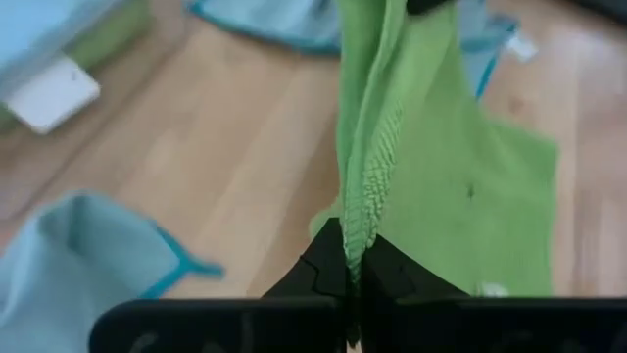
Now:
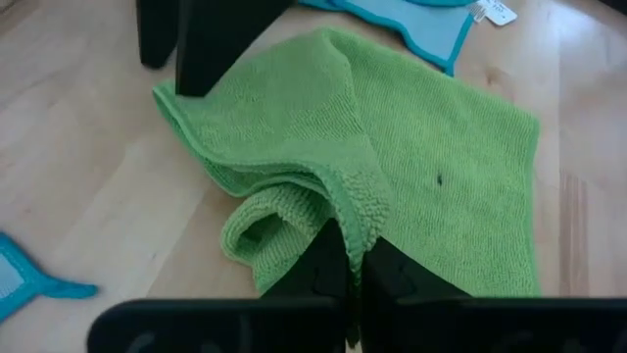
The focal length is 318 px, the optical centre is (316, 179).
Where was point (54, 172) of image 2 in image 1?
[188, 185]
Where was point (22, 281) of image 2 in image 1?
[178, 260]
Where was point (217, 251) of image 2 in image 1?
[301, 245]
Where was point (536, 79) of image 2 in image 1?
[556, 105]
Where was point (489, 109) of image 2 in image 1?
[511, 134]
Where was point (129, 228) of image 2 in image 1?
[240, 227]
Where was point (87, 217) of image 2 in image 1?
[212, 218]
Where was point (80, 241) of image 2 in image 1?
[209, 235]
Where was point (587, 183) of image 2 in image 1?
[601, 197]
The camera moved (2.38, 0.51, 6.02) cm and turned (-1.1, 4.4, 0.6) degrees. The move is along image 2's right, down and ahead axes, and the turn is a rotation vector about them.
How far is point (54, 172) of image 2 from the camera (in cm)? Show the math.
Match in image 1: (188, 185)
Lens distortion: small
Corrected for the turn = (188, 185) rotated by (1.1, -4.4, -0.6) degrees = (159, 181)
Shift in x = 159 - 54 = 105 px
Pixels from centre = 159 - 316 = -157 px
Depth = (focal length * move right - pixels from centre * move ahead) / shift = (318 * 2.38 - (-157) * 6.02) / 105 = (756.84 - (-945.14)) / 105 = 1701.98 / 105 = 16.2 cm
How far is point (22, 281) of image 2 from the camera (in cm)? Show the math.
Match in image 1: (178, 260)
Lens distortion: small
Corrected for the turn = (178, 260) rotated by (1.1, -4.4, -0.6) degrees = (150, 258)
Shift in x = 150 - 22 = 128 px
Pixels from centre = 150 - 316 = -166 px
Depth = (focal length * move right - pixels from centre * move ahead) / shift = (318 * 2.38 - (-166) * 6.02) / 128 = (756.84 - (-999.32)) / 128 = 1756.16 / 128 = 13.7 cm
